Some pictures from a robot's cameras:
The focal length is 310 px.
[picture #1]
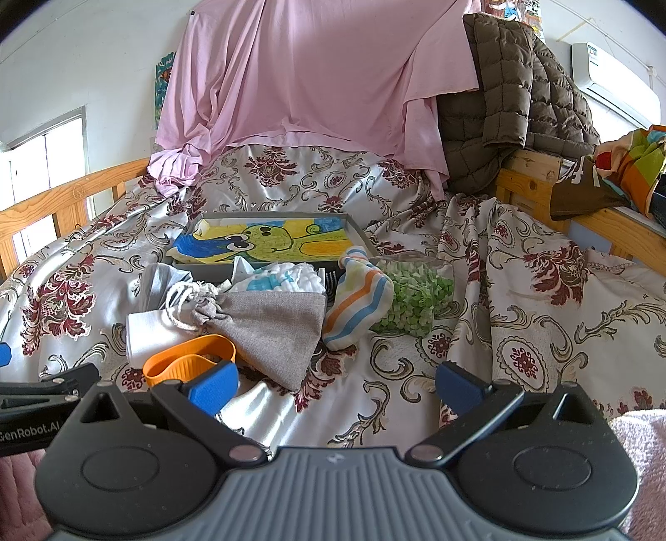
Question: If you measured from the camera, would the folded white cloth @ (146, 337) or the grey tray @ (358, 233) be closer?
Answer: folded white cloth

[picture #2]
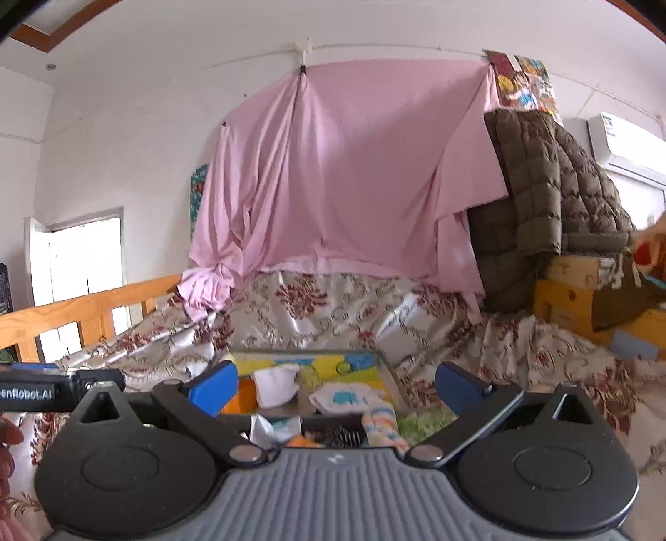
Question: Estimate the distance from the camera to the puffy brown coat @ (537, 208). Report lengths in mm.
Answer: 648

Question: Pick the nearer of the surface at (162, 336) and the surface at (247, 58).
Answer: surface at (162, 336)

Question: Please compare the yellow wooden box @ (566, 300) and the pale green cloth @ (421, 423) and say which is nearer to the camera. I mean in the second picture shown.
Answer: pale green cloth

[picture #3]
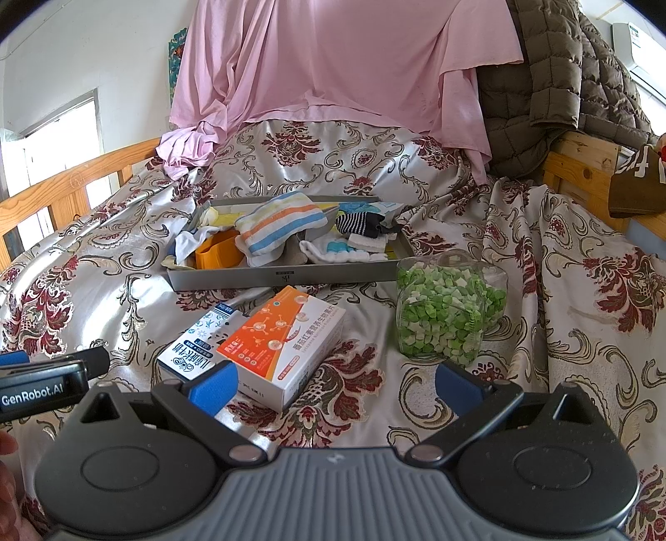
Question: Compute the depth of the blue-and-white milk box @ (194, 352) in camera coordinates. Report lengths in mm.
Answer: 276

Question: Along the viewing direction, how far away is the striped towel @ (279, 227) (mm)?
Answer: 405

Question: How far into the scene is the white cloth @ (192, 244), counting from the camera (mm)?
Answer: 388

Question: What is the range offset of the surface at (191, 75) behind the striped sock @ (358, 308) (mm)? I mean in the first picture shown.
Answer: 589

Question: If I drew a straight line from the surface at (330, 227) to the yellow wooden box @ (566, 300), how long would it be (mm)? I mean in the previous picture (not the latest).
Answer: 855

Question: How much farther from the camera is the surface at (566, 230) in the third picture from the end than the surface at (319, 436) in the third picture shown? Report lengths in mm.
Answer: 269

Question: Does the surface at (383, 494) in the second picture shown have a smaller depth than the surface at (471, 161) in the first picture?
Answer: yes

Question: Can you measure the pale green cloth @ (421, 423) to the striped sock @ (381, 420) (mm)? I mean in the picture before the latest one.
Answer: 73

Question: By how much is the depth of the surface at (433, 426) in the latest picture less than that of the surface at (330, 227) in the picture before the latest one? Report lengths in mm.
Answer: 920

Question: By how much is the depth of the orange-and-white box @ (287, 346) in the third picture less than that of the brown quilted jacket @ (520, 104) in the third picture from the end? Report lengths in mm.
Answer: 317

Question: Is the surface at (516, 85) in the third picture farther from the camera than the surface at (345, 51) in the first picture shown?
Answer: no

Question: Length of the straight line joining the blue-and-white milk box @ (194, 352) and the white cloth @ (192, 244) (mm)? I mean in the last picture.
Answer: 177

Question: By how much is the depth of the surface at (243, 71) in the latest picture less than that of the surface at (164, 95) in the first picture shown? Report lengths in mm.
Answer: 150

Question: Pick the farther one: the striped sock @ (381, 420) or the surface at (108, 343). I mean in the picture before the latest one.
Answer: surface at (108, 343)

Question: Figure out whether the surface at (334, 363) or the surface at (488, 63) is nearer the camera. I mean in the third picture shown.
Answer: surface at (334, 363)

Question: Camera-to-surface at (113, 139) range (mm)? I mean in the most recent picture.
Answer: 1104

